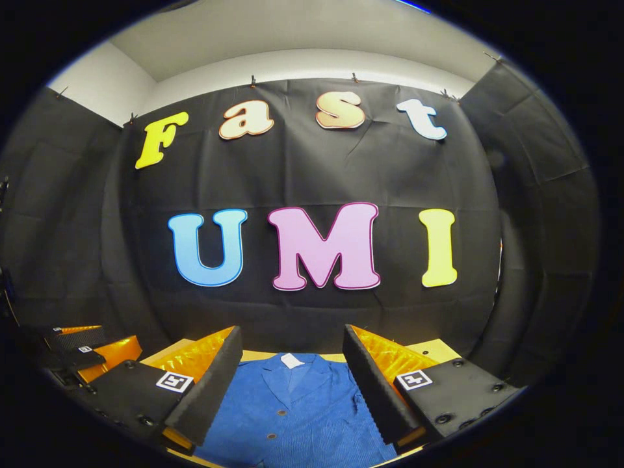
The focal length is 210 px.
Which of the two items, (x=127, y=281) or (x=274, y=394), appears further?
(x=127, y=281)

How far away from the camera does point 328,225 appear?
662 millimetres

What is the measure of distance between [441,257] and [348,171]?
47.3 centimetres

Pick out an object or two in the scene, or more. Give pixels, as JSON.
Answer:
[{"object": "shirt", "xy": [292, 409]}]

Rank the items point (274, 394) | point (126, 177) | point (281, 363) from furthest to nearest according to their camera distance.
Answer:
point (126, 177)
point (281, 363)
point (274, 394)

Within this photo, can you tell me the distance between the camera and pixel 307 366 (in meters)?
0.565

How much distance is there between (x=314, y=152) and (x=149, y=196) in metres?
0.726

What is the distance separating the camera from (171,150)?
2.281ft

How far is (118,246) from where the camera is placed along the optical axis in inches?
25.07

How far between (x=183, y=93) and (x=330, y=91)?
0.809 meters

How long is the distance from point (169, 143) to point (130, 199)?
348 mm

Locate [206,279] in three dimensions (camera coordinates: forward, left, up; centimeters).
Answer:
(67.7, 38.4, -18.9)

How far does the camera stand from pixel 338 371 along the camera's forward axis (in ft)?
1.727

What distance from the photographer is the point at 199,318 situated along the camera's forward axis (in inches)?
27.06

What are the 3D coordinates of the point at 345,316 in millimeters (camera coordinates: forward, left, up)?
(657, -121, -316)

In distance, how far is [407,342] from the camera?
66.2 centimetres

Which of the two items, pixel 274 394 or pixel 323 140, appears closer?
pixel 274 394

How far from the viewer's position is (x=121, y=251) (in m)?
0.647
